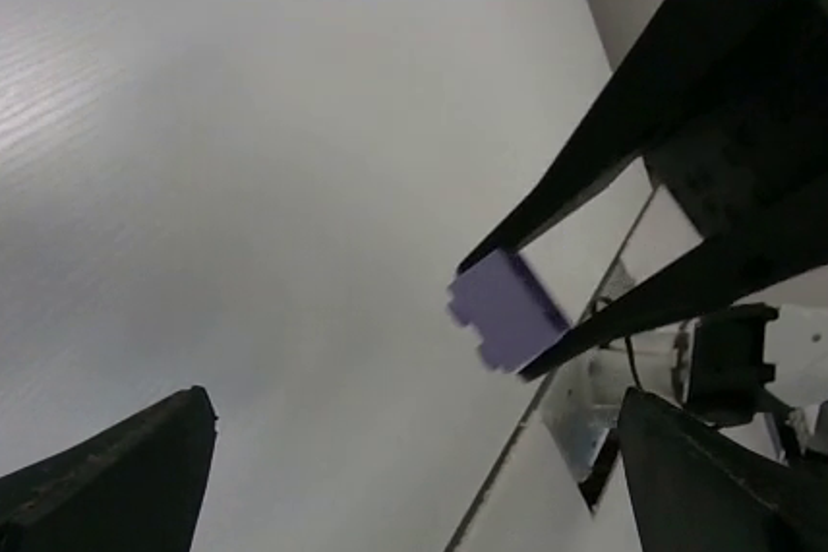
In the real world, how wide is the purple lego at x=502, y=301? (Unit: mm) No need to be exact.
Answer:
32 millimetres
